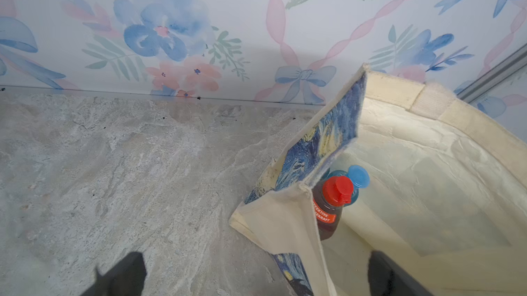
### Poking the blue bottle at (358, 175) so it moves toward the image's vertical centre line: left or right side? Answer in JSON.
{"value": "right"}

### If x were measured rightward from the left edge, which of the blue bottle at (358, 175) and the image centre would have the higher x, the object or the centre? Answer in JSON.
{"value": "the object"}

